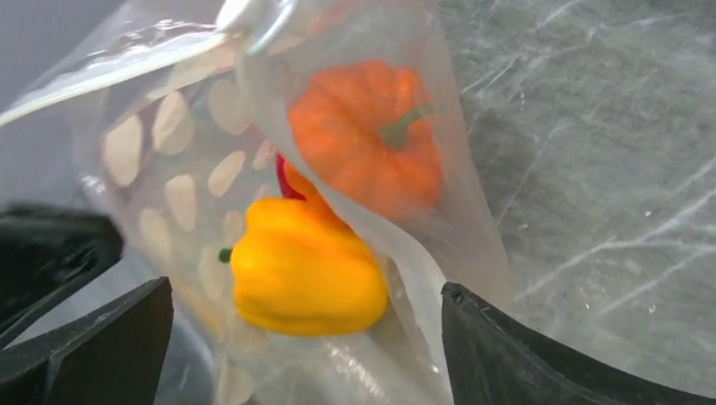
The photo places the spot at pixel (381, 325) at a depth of 33 centimeters.
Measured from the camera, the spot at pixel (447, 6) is 38 centimeters away.
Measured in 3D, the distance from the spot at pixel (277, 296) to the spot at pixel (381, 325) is 10 centimeters.
